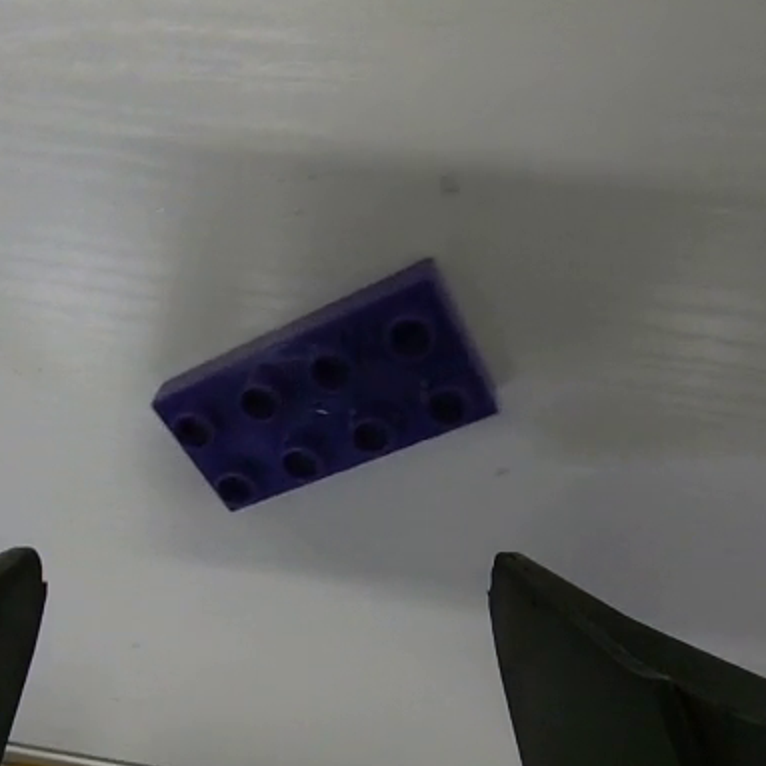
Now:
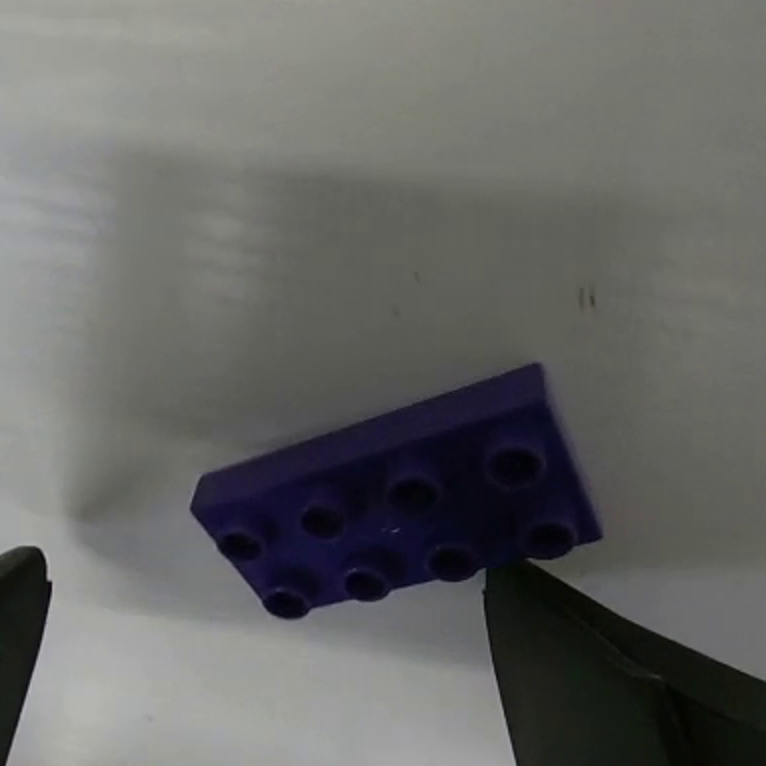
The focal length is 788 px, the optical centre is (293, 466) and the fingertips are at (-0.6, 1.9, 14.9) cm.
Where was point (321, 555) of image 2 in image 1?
[261, 438]
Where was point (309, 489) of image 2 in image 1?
[247, 374]
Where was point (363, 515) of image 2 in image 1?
[292, 395]
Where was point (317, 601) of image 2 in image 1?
[263, 486]
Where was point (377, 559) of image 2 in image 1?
[308, 438]
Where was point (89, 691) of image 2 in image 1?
[78, 625]
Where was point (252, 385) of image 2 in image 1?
[198, 285]
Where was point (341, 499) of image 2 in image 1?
[273, 382]
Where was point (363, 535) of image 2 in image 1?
[294, 416]
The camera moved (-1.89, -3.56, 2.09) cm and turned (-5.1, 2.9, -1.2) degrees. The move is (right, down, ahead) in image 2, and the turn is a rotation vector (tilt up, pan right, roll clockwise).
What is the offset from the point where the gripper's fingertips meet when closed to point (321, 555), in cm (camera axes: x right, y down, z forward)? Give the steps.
In image 1: (261, 438)
Lens distortion: small
Corrected for the turn = (261, 438) rotated by (5.1, -2.9, 1.2) degrees = (222, 366)
Disparity in y = 366 - 555 = -189 px
Pixels from centre = 366 - 466 = -100 px
Depth = (focal length * move down - pixels from centre * move ahead) / disparity = (788 * (-3.56) - (-100) * 2.09) / (-189) = (-2805.28 - (-209)) / (-189) = -2596.28 / (-189) = 13.7 cm
Right of the camera = (x - centre x) * depth / focal length = (321 - 293) * 13.7 / 788 = 0.5 cm
Down from the camera = (y - centre y) * depth / focal length = (555 - 466) * 13.7 / 788 = 1.5 cm
Offset = (right, down, depth) - fingertips = (0.5, 1.5, 13.7) - (-0.6, 1.9, 14.9) = (1.1, -0.4, -1.2) cm
Between the fingers? maybe
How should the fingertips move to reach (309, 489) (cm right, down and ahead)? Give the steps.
In image 1: (247, 374)
Lens distortion: small
Corrected for the turn = (247, 374) rotated by (5.1, -2.9, 1.2) degrees = (209, 300)
Disparity in y = 300 - 489 = -189 px
Pixels from centre = 300 - 466 = -166 px
Depth = (focal length * move down - pixels from centre * move ahead) / disparity = (788 * (-3.56) - (-166) * 2.09) / (-189) = (-2805.28 - (-346.94)) / (-189) = -2458.34 / (-189) = 13.0 cm
Right of the camera = (x - centre x) * depth / focal length = (309 - 293) * 13.0 / 788 = 0.3 cm
Down from the camera = (y - centre y) * depth / focal length = (489 - 466) * 13.0 / 788 = 0.4 cm
Offset = (right, down, depth) - fingertips = (0.3, 0.4, 13.0) - (-0.6, 1.9, 14.9) = (0.9, -1.5, -1.9) cm
Between the fingers? no
